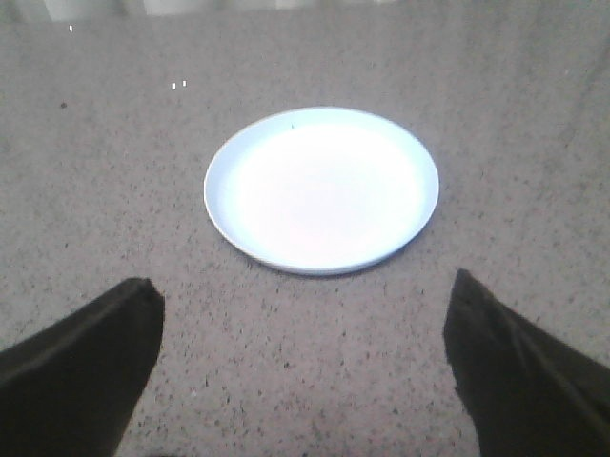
Point [250, 29] vs point [224, 94]: is the first one farther from the camera? Reply YES or NO.

YES

Find the depth of point [501, 307]. Tell me briefly.

0.091 metres, roughly.

Which object, point [183, 288] or point [429, 136], has more distance to the camera? Tell me briefly.

Point [429, 136] sits farther back.

What distance separates point [157, 343] from point [183, 288]? Tell me briefly.

Roughly 0.231 metres in a straight line.

Compute the depth of point [157, 343] in camera coordinates. Tell me briefly.

Close to 0.105 metres.

is the camera less than 0.8 metres away from point [313, 194]
Reply YES or NO.

YES

